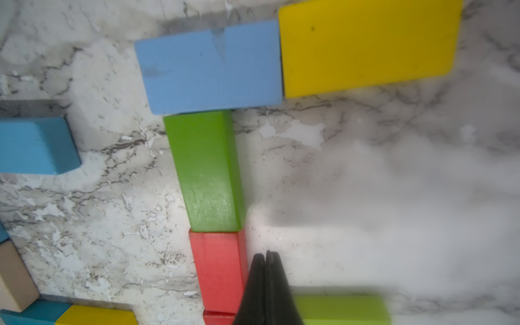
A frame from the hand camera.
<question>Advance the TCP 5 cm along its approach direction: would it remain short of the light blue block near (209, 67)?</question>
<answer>no</answer>
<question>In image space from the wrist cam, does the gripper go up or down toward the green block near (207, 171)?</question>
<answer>up</answer>
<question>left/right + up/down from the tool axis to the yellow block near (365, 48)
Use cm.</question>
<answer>right: 3.7 cm, then up: 9.3 cm</answer>
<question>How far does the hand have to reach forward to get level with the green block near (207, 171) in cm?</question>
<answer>~1.5 cm</answer>
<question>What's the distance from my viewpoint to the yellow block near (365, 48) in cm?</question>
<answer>~6.6 cm</answer>
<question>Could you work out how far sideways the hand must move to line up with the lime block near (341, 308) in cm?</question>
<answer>right: 5.1 cm</answer>
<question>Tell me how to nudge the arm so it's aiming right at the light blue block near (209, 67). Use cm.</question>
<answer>left: 2.2 cm, then up: 8.7 cm</answer>
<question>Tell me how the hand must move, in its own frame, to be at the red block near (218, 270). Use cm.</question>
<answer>left: 2.7 cm, then down: 1.6 cm, then forward: 0.8 cm</answer>
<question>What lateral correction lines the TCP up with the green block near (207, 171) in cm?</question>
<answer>left: 2.7 cm</answer>
